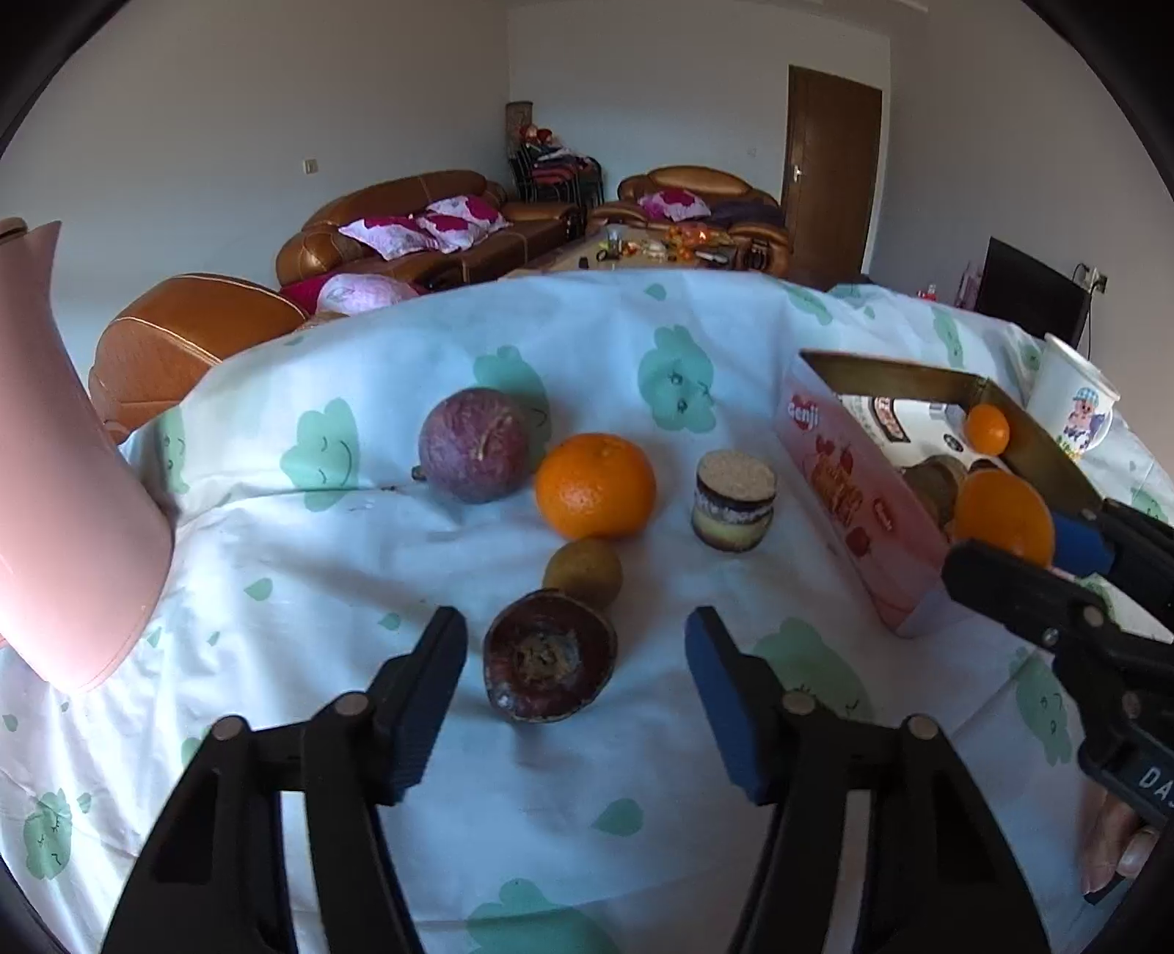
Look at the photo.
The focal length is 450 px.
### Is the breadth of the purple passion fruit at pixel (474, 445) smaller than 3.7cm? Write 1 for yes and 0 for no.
0

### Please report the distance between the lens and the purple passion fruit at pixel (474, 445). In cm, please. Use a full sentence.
The purple passion fruit at pixel (474, 445) sits 16.8cm from the camera.

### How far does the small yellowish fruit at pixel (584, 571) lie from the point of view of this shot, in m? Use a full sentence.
The range from the camera to the small yellowish fruit at pixel (584, 571) is 0.147m.

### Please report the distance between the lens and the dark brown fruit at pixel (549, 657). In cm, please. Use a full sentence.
The dark brown fruit at pixel (549, 657) has a depth from the camera of 12.0cm.

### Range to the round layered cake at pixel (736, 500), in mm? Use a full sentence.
Along the camera's viewing axis, the round layered cake at pixel (736, 500) is 158mm out.

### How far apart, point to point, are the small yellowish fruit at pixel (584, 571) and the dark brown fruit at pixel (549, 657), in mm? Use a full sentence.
As the crow flies, the small yellowish fruit at pixel (584, 571) to the dark brown fruit at pixel (549, 657) is 36mm.

